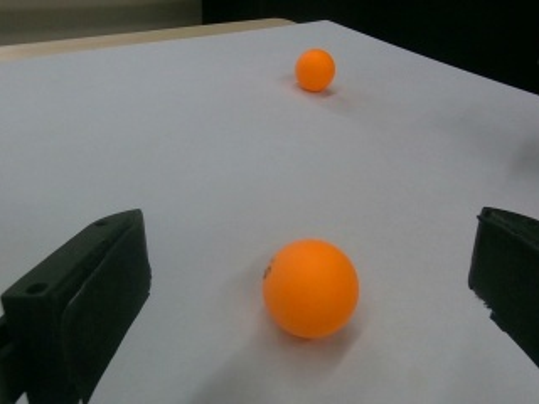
[INFO] the orange ping-pong ball at (310, 287) span across: 37 mm
[INFO] lens-to-orange ping-pong ball at (310, 287) distance: 137 mm
